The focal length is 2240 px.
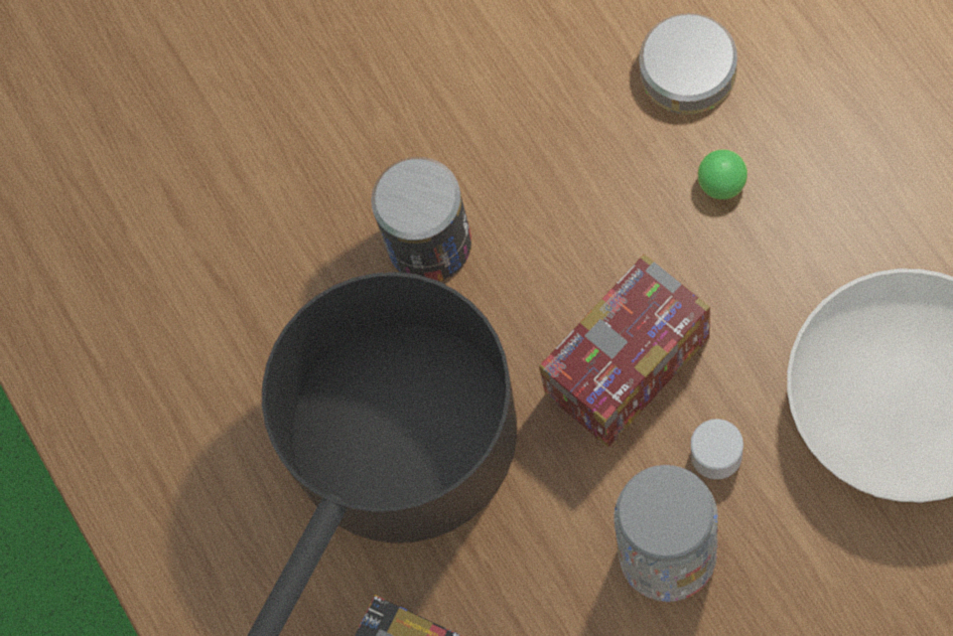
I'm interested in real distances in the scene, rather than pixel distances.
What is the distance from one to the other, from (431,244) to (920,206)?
424 mm

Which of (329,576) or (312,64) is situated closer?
(329,576)

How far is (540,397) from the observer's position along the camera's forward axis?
189.2 cm

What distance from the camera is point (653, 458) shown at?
6.117 feet

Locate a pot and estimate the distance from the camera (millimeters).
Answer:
[385,417], 1894 millimeters

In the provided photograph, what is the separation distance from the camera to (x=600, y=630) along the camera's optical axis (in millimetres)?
1820

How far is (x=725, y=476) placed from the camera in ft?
6.063

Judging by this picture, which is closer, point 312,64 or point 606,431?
point 606,431

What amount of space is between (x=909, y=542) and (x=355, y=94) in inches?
24.59

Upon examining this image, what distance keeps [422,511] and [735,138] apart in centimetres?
44.9

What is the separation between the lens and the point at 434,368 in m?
1.905

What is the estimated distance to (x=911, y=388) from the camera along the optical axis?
186.0 cm

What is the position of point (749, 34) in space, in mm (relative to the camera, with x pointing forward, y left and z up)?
(1987, -243, 251)

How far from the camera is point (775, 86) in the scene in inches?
77.45

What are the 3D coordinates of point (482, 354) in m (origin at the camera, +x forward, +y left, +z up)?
(1.902, -0.005, -0.031)

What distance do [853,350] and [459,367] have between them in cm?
33.1

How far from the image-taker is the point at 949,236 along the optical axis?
1.906 m

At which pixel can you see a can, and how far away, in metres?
[688,64], 1.944 metres
